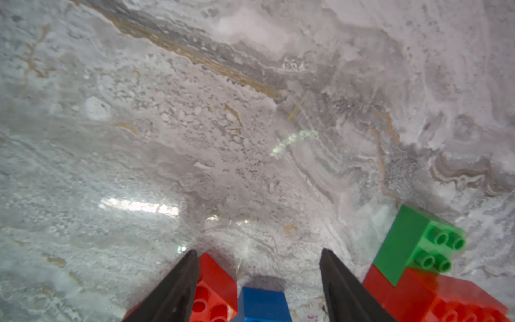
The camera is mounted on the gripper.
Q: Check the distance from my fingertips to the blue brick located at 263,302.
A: It measures 4.5 centimeters.
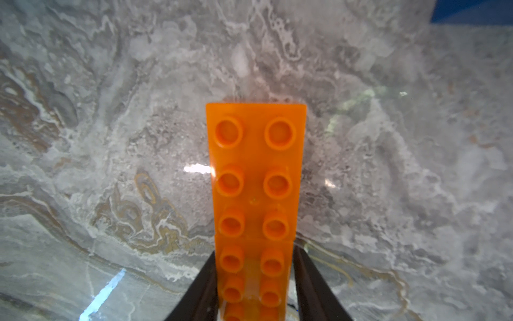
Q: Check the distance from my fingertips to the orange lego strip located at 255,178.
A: It measures 5.5 centimeters.
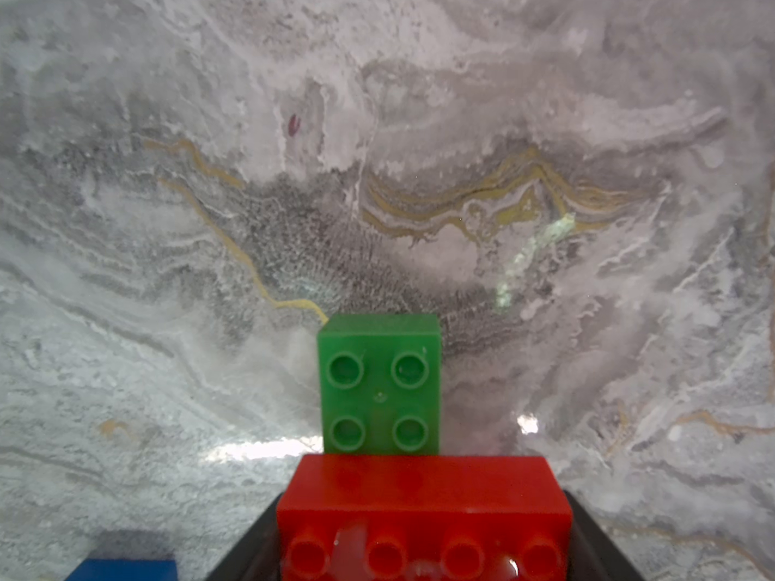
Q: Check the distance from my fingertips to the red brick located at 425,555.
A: It measures 1.8 centimeters.
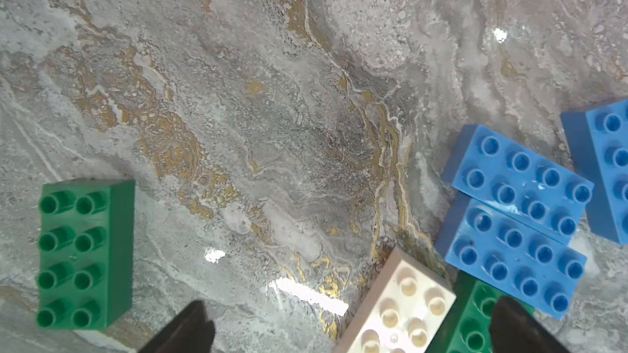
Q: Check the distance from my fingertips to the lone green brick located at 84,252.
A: It measures 13.2 centimeters.
